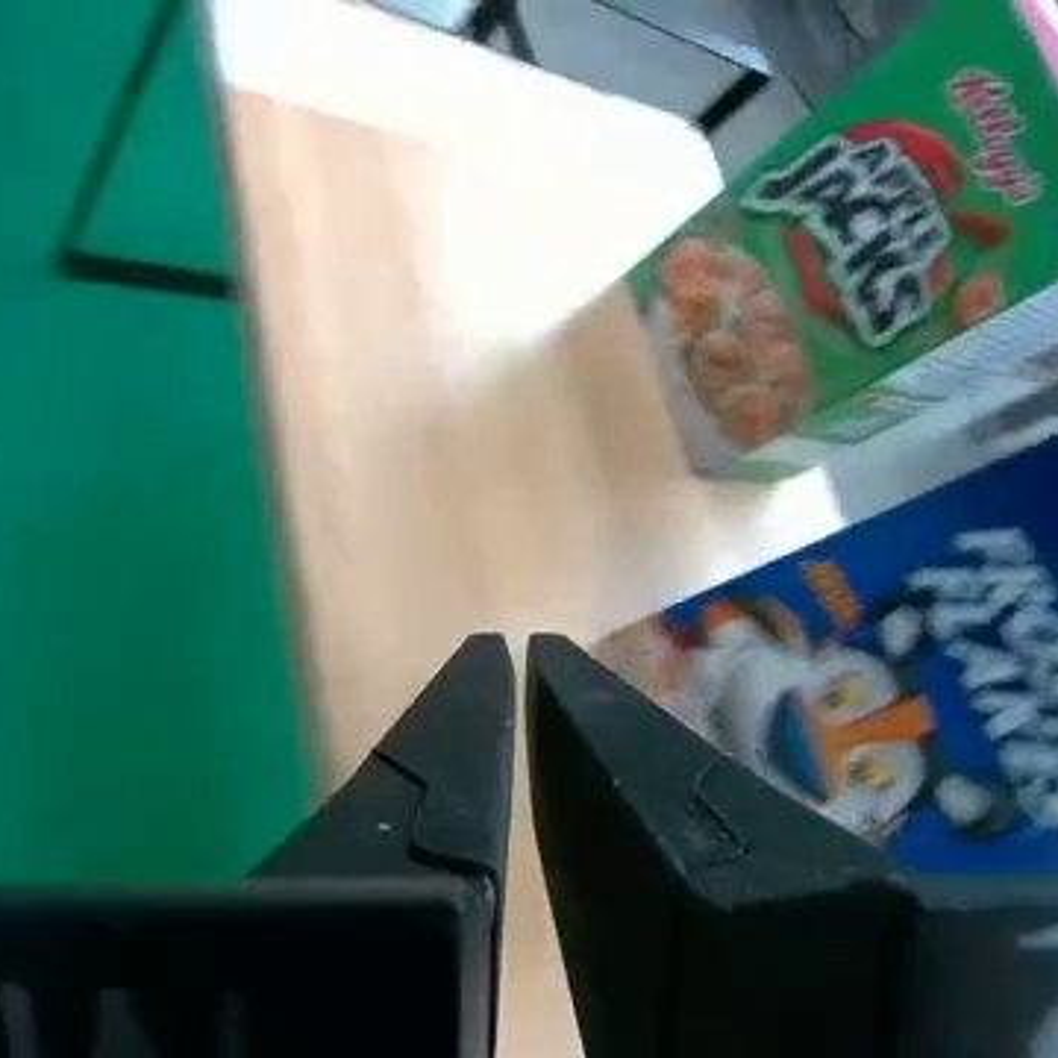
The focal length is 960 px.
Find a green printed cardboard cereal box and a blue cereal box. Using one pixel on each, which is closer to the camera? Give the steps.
Green printed cardboard cereal box: pixel (968, 216), depth ≈ 21.2 cm
Blue cereal box: pixel (1047, 677), depth ≈ 14.8 cm
Comparison: 14.8 < 21.2
Closer: blue cereal box
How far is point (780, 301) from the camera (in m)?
0.251
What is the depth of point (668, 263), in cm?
28.1
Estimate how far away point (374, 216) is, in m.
0.245
